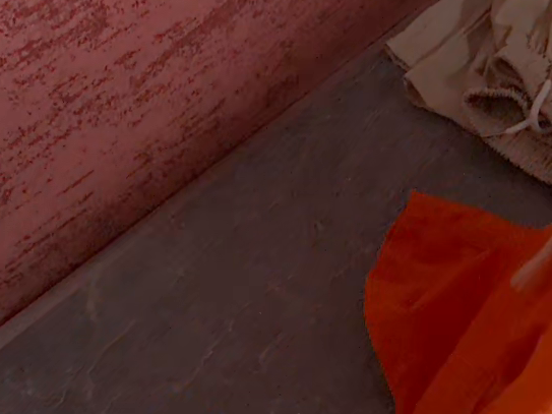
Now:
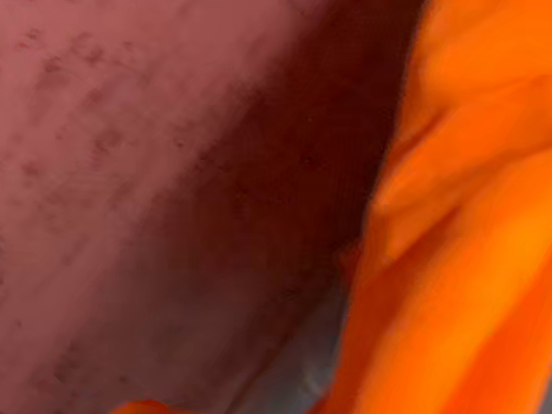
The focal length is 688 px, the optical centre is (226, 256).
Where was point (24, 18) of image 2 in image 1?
out of view
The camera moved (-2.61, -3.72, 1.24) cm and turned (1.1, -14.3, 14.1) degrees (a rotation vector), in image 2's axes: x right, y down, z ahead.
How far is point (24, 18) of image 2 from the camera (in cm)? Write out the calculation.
Match in image 1: out of view, so can't triangulate
Depth by eye ≈ 38.5 cm
